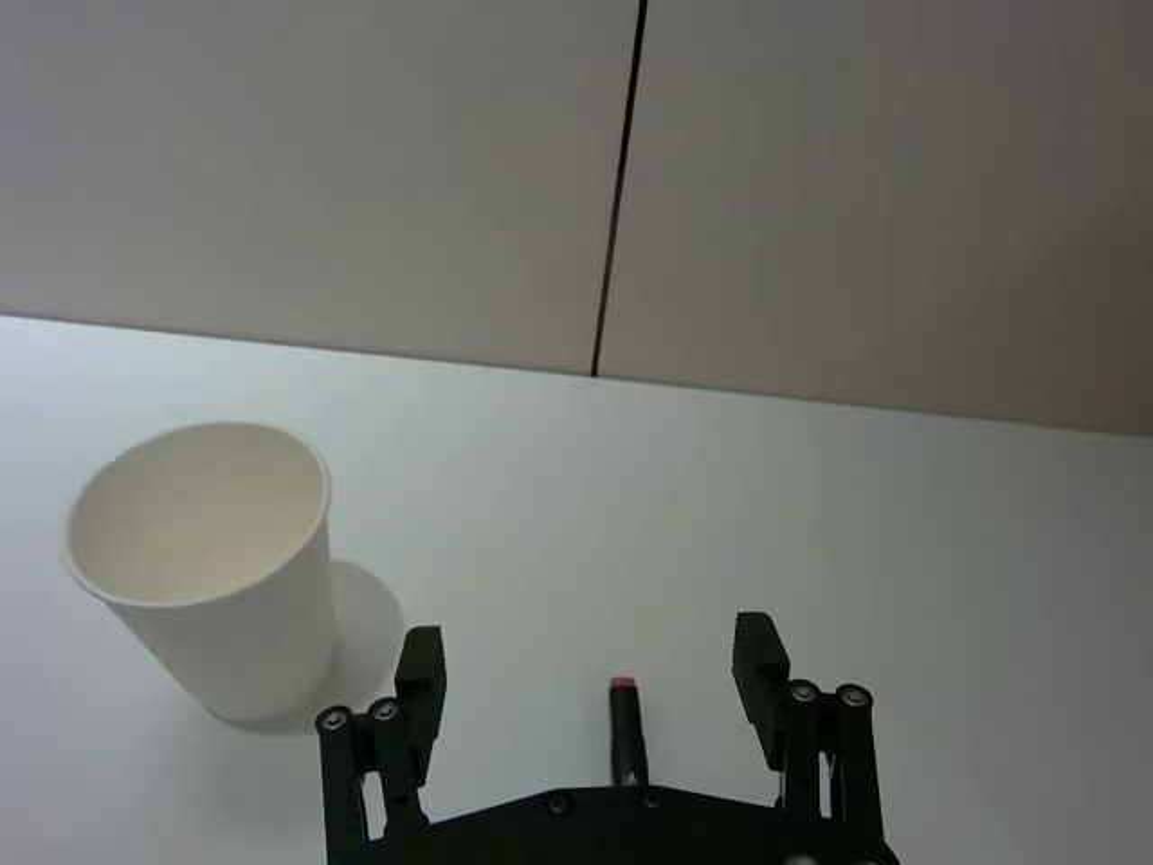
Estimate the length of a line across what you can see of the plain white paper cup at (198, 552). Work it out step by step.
Real size ≈ 11.7 cm
Edge pixels: (194, 428), (204, 705)
Apparent size = √((204 - 194)² + (705 - 428)²) = 277 px
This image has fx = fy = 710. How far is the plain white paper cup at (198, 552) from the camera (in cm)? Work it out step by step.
Depth = focal length · real size / apparent size = 710 · 11.7 / 277 = 30.0 cm
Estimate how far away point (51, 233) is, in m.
0.450
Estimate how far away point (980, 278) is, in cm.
44.0
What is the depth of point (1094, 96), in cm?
36.4
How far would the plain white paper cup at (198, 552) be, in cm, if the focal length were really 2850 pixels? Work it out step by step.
Depth = focal length · real size / apparent size = 2850 · 11.7 / 277 = 120.4 cm
